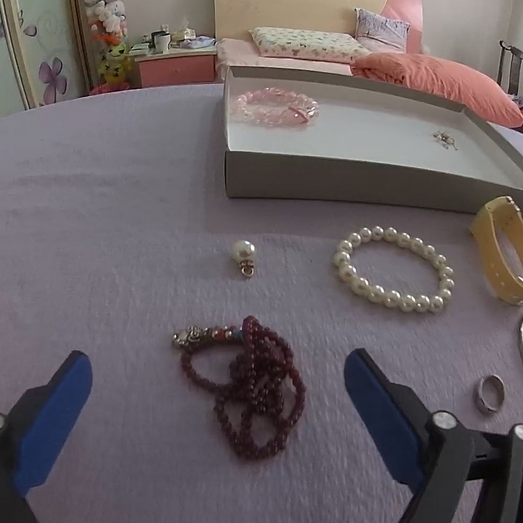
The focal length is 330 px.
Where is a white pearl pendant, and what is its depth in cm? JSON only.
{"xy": [243, 253], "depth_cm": 16.8}
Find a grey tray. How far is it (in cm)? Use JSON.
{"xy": [380, 181], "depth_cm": 18.7}
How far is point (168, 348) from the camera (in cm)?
14.2
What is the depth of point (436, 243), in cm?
18.2
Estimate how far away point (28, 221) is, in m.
0.202
